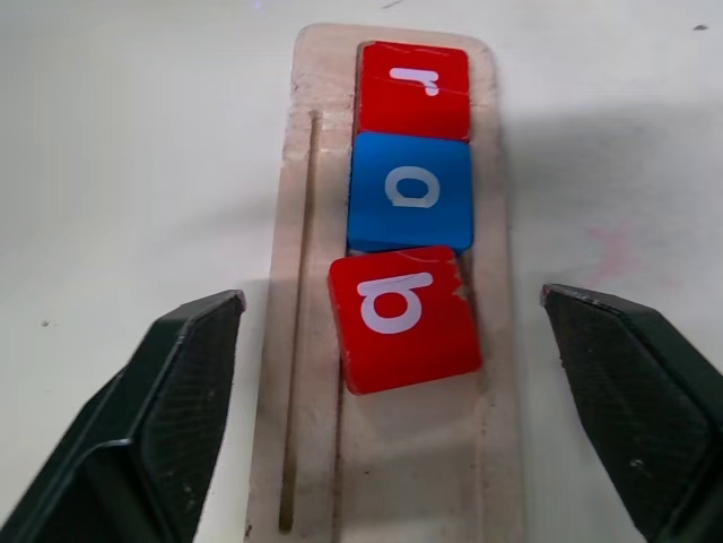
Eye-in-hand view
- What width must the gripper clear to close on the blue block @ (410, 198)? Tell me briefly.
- Around 3.2cm across.
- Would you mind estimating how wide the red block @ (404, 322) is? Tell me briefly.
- The red block @ (404, 322): about 3.1cm.
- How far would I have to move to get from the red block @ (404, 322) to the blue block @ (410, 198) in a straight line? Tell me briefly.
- Best guess: 3.4cm.
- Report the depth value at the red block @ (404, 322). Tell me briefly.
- Around 10.0cm.
